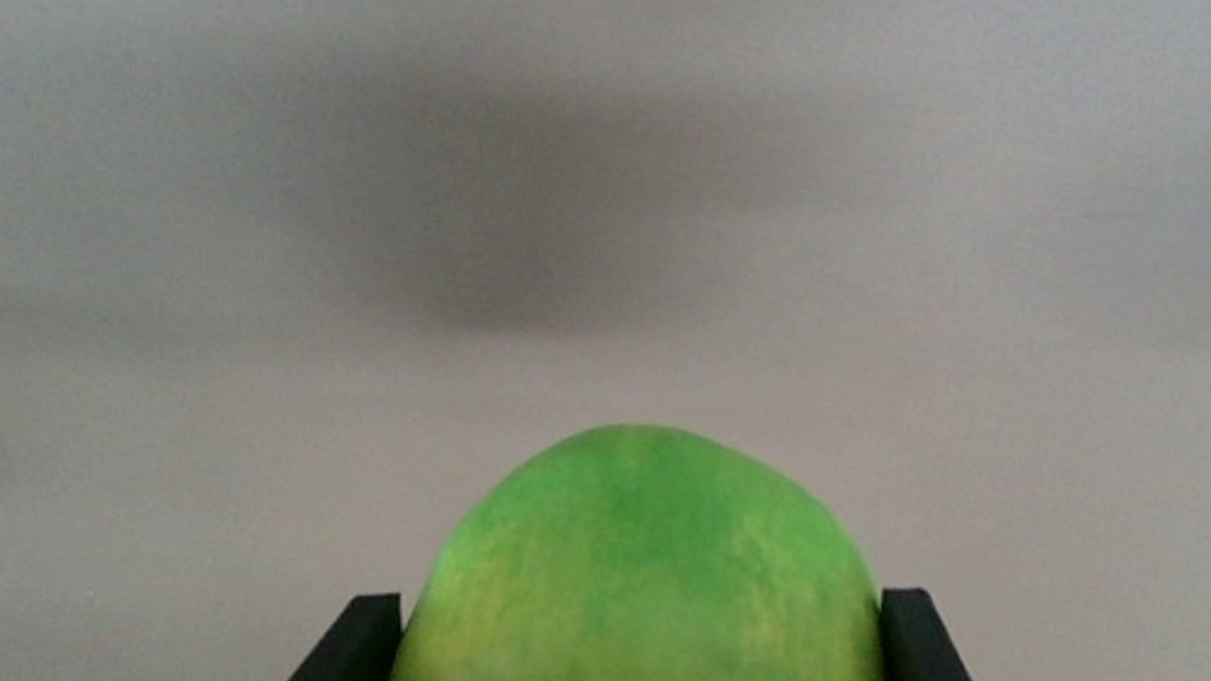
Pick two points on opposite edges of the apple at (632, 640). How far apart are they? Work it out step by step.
Physical size ≈ 7.1 cm
Opposite edges: (404, 640), (877, 640)
Size in pixels = 877 - 404 = 473 px
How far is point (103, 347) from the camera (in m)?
0.403
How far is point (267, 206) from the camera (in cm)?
35.7
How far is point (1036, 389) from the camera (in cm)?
37.0
